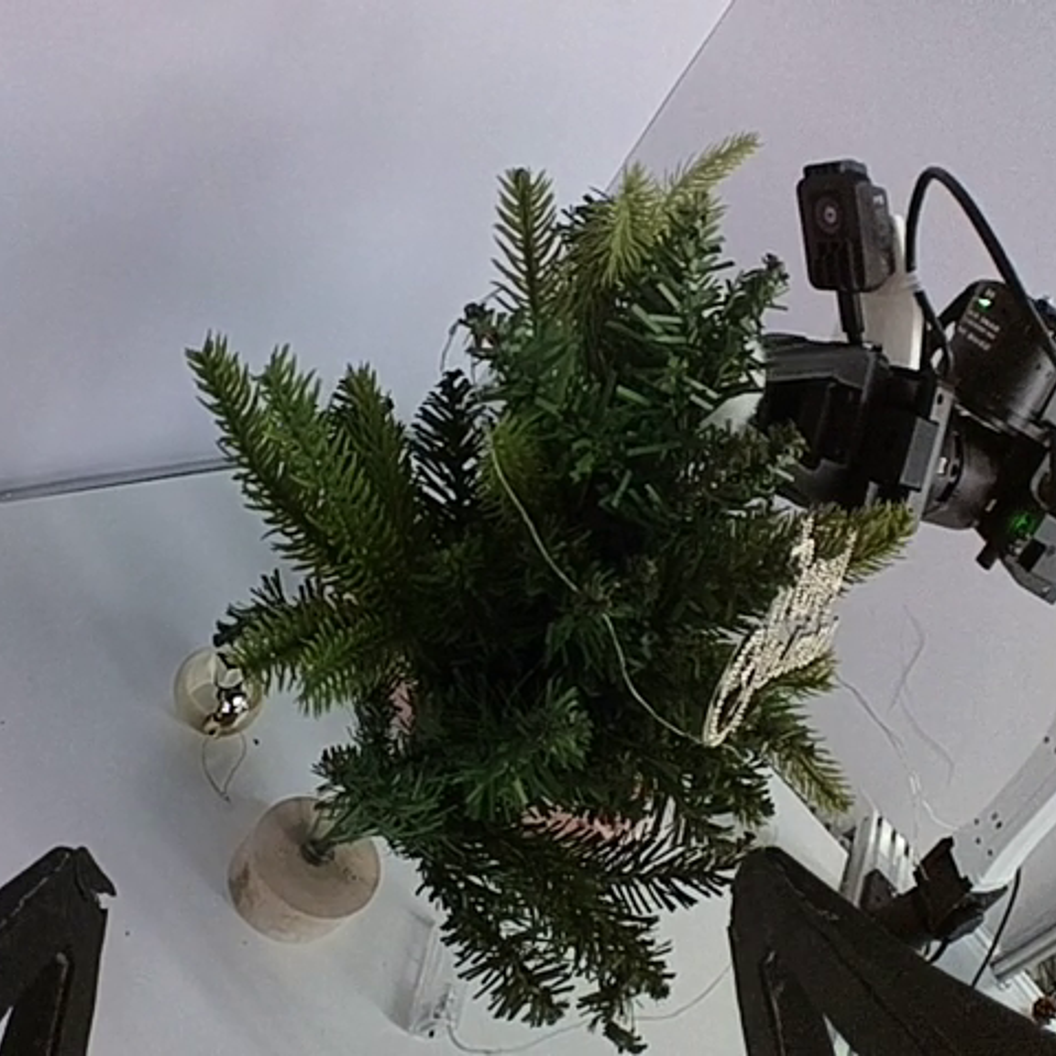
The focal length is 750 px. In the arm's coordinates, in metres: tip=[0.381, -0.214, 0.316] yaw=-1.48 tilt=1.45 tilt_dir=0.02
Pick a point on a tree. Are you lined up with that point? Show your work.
Tree: at (537, 566)
Where the gripper would land if lowered straight down: below the image
Gap right in the image ≈ 0.029 m
Gap up in the image ≈ 0.092 m
Image right, in the arm's axes = (cos(yaw), sin(yaw)) = (cos(-1.48), sin(-1.48)) = (0.091, -0.996)
Image up, in the arm's axes = (-sin(yaw), cos(yaw)) = (0.996, 0.091)
Move = gap right * image right + gap up * image up = 0.029 * (0.091, -0.996) + 0.092 * (0.996, 0.091) = (0.094, -0.021) m
Target = tip + move = (0.381, -0.214) + (0.094, -0.021) = (0.475, -0.235) m
Length of the move = sqrt(0.094^2 + (-0.021)^2) = 0.096 m
Lined up (within 0.02 m)? 0.096 >= 0.02, so no
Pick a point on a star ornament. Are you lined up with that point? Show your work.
Star ornament: at (790, 639)
Where the gripper would land if lowered straight down: below the image
Gap right in the image ≈ 0.114 m
Gap up in the image ≈ 0.097 m
Image right, in the arm's axes = (cos(yaw), sin(yaw)) = (cos(-1.48), sin(-1.48)) = (0.091, -0.996)
Image up, in the arm's axes = (-sin(yaw), cos(yaw)) = (0.996, 0.091)
Move = gap right * image right + gap up * image up = 0.114 * (0.091, -0.996) + 0.097 * (0.996, 0.091) = (0.107, -0.105) m
Target = tip + move = (0.381, -0.214) + (0.107, -0.105) = (0.488, -0.319) m
Length of the move = sqrt(0.107^2 + (-0.105)^2) = 0.150 m
Lined up (within 0.02 m)? 0.150 >= 0.02, so no
